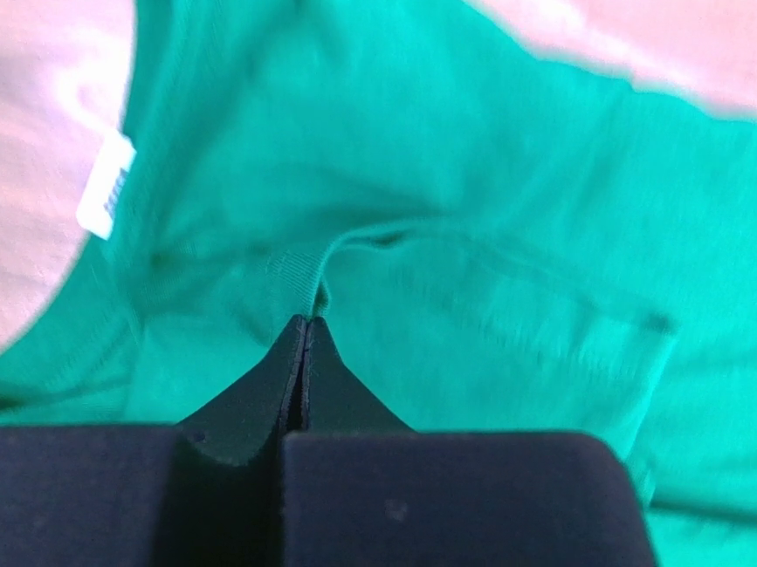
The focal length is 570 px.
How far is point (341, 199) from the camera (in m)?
0.18
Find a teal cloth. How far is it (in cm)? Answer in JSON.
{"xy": [247, 172], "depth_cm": 18.1}
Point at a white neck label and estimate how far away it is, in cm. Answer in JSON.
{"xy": [107, 186], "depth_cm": 18.3}
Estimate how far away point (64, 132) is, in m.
0.18
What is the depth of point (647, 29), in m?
0.19
